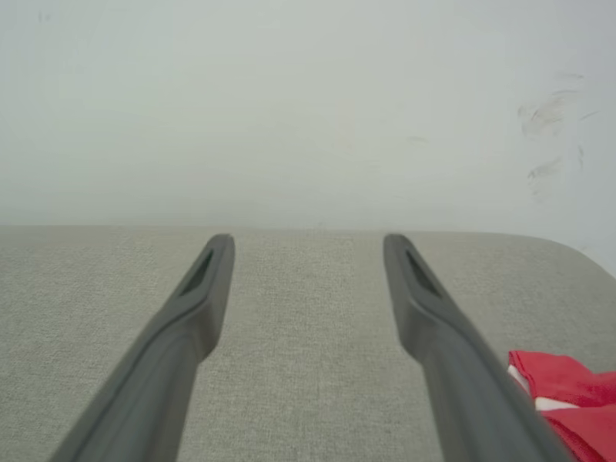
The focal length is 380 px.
Q1. Depth of the spot at 433,98 from the viewer?
A1. approx. 55.1 cm

Q2. Depth of the spot at 474,73 from the viewer?
A2. approx. 53.1 cm

Q3. Depth of the spot at 430,45 from the viewer?
A3. approx. 51.7 cm

Q4. Depth of the spot at 463,129 from the viewer?
A4. approx. 57.0 cm

Q5. Depth of the spot at 581,119 from the viewer?
A5. approx. 55.2 cm

Q6. Depth of the spot at 298,31 from the viewer?
A6. approx. 51.7 cm

Q7. What's the z-distance of the spot at 63,115 from the camera?
A7. approx. 59.1 cm

